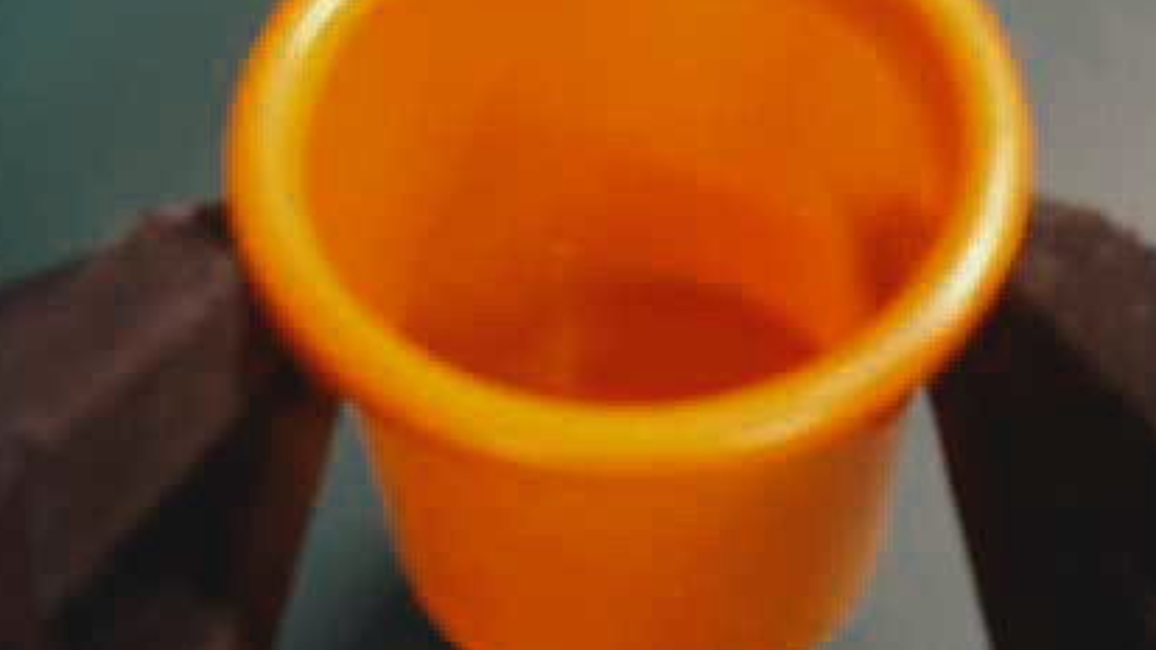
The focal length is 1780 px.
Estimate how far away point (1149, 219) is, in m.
0.196
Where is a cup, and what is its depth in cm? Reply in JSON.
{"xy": [631, 147], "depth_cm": 15.7}
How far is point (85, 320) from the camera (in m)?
0.102
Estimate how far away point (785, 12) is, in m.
0.143
